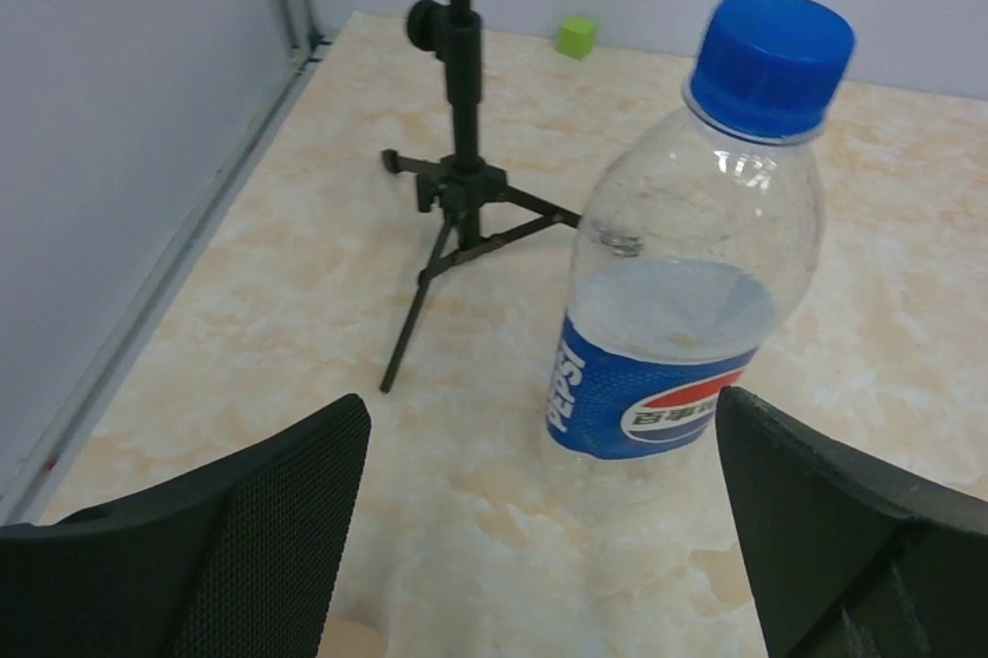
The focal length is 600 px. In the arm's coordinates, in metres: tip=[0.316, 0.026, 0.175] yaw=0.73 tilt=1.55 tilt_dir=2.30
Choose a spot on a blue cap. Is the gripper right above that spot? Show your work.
Blue cap: pixel (780, 42)
Spot straight below the gripper: (518, 584)
Offset right in the image ≈ 0.040 m
Offset up in the image ≈ 0.036 m
Image right, in the arm's axes = (cos(yaw), sin(yaw)) = (cos(0.73), sin(0.73)) = (0.745, 0.667)
Image up, in the arm's axes = (-sin(yaw), cos(yaw)) = (-0.667, 0.745)
Move = offset right * image right + offset up * image up = 0.040 * (0.745, 0.667) + 0.036 * (-0.667, 0.745) = (0.006, 0.053) m
Goal = tip + move = (0.316, 0.026) + (0.006, 0.053) = (0.322, 0.079) m
Length of the move = sqrt(0.006^2 + 0.053^2) = 0.053 m
Lined up (within 0.02 m)? 0.053 >= 0.02, so no
